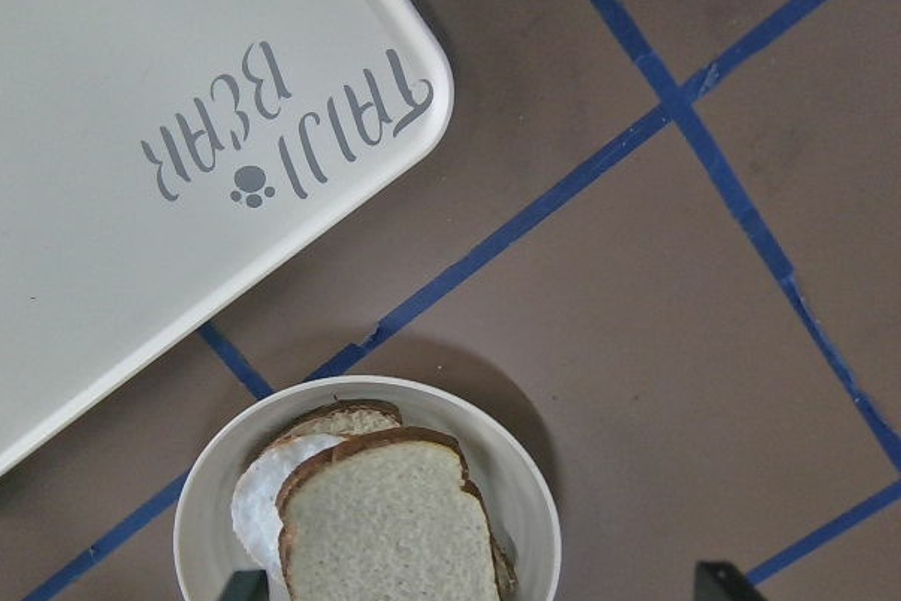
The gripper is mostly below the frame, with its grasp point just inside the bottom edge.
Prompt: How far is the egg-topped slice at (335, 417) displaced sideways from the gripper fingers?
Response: left: 5.8 centimetres

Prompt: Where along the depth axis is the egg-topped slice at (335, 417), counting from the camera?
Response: about 34.5 centimetres

